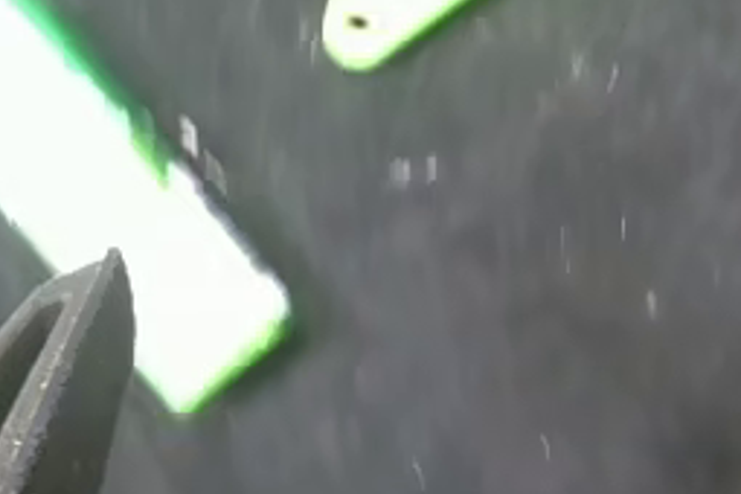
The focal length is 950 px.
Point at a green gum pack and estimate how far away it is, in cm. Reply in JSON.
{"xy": [103, 187], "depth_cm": 17.3}
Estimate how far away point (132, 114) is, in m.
0.179
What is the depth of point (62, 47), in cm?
17.3
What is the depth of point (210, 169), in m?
0.187
